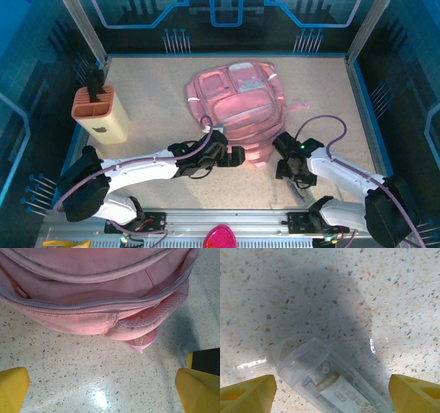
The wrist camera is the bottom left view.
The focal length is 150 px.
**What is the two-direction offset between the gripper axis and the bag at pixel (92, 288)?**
Left 0.9 centimeters, up 3.9 centimeters.

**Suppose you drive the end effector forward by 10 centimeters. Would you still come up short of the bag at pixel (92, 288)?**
No.

